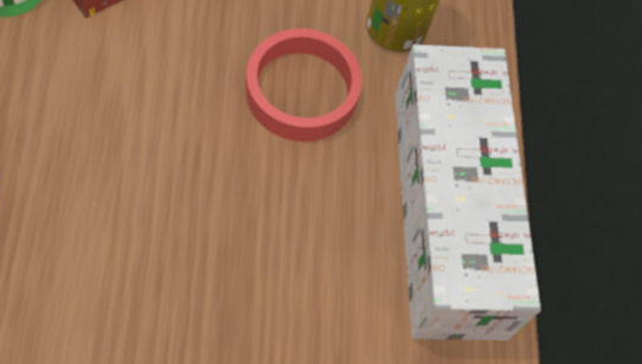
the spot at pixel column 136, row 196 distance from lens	66.7 cm.
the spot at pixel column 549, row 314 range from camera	130.6 cm.
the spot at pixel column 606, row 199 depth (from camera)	113.9 cm.
